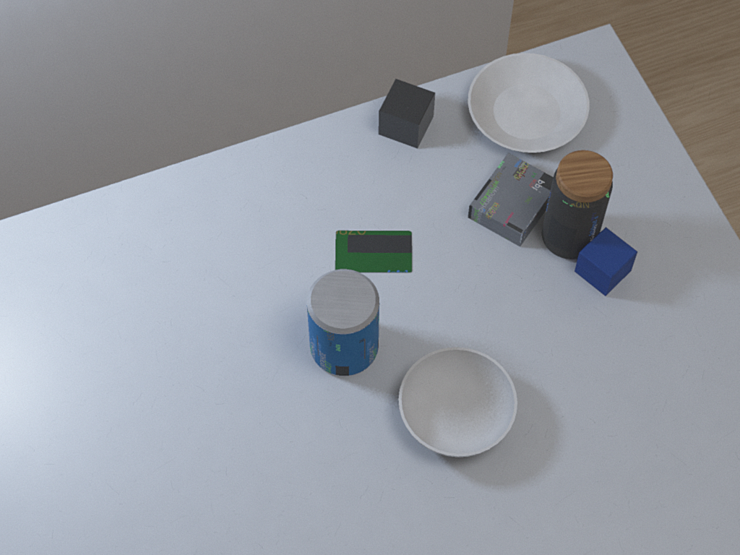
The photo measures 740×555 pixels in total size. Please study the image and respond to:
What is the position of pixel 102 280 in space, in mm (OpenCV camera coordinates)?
(-296, 4, 1596)

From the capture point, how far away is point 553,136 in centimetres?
167.9

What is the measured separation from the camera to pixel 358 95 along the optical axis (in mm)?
2157

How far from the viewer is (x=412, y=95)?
5.437 feet

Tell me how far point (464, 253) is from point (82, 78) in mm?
598

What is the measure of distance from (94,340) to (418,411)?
35.9cm

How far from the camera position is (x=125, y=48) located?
186.5 cm

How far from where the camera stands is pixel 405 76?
216.3 centimetres

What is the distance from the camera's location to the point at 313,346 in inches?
59.67

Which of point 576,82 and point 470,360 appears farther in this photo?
point 576,82

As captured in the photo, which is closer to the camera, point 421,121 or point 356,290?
point 356,290

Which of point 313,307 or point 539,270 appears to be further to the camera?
point 539,270

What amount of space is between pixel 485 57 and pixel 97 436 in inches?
38.29

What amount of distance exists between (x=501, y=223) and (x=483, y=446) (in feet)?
0.861

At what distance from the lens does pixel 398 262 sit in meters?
1.607

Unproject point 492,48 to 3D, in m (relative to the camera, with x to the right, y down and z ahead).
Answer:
(0.186, -0.348, 2.188)

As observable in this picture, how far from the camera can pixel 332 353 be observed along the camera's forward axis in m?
1.492
